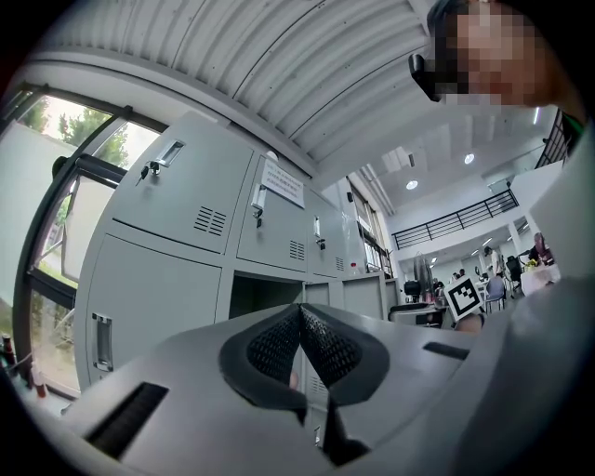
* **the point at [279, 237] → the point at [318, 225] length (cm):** 24.7
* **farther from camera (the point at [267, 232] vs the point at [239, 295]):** point at [239, 295]
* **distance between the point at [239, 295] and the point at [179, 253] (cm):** 49.9
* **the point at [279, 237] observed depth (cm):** 45.2
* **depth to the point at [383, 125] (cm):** 109.1
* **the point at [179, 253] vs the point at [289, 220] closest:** point at [179, 253]
